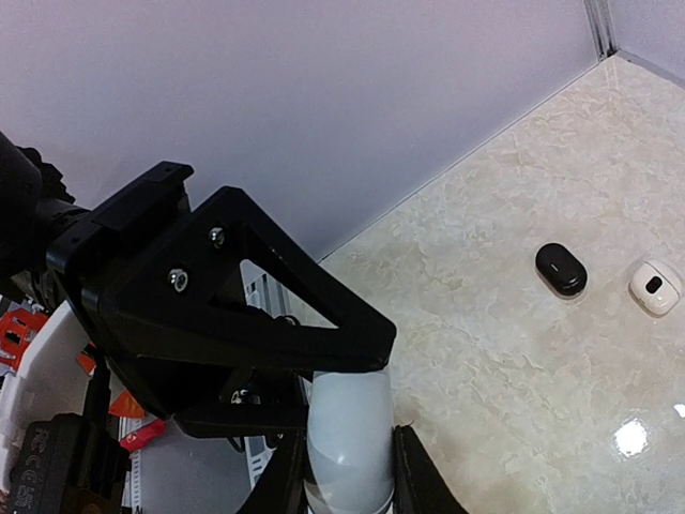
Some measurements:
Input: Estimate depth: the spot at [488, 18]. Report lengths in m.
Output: Somewhere near 0.426 m.
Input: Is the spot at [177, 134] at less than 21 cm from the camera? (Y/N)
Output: N
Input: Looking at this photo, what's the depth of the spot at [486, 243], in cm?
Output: It's about 42.7 cm away.
